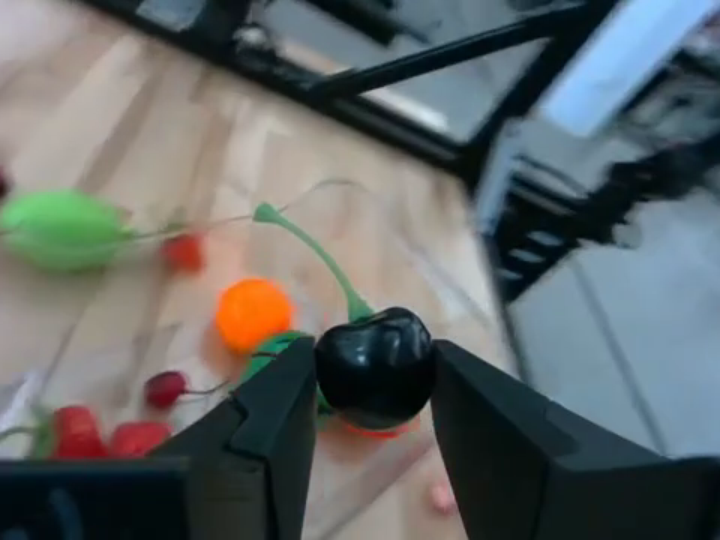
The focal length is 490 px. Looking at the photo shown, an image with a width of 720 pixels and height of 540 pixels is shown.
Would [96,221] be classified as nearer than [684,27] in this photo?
Yes

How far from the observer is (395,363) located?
0.311 ft

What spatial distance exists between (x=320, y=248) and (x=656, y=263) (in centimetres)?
341.1

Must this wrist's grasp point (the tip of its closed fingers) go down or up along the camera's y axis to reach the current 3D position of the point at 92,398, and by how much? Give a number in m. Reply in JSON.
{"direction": "down", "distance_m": 0.051}

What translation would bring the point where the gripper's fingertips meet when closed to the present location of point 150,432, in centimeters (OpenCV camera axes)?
(-10.9, 6.2, 12.8)

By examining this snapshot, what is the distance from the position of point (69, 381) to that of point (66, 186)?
160mm

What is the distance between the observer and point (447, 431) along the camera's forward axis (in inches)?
3.62

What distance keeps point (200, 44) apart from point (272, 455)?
1.923 ft

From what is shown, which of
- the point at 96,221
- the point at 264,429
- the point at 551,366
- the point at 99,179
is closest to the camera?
the point at 264,429

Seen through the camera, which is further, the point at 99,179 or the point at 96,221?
the point at 99,179

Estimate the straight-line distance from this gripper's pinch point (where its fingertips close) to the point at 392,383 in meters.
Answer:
0.01

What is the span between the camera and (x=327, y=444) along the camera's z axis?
315 millimetres

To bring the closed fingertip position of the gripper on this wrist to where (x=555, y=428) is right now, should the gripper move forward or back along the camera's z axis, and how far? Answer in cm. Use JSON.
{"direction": "back", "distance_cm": 4.3}

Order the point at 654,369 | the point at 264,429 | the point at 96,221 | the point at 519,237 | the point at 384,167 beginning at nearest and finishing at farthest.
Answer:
the point at 264,429 < the point at 96,221 < the point at 384,167 < the point at 519,237 < the point at 654,369

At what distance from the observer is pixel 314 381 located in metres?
0.09

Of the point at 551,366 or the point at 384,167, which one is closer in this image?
the point at 384,167

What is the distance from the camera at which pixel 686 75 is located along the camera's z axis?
4.25 meters

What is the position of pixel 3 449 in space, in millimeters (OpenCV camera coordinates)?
(-175, 88, 224)

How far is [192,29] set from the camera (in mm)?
538

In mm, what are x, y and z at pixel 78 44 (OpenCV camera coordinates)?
(-278, -223, 461)

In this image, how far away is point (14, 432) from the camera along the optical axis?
0.23m

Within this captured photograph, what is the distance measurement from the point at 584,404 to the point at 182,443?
2133mm

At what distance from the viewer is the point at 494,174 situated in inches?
24.60

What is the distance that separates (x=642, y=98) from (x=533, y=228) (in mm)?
4502

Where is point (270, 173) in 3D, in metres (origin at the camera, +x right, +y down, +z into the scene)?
(-0.090, -0.096, 0.482)

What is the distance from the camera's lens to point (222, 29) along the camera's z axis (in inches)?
21.26

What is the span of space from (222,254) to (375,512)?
0.22m
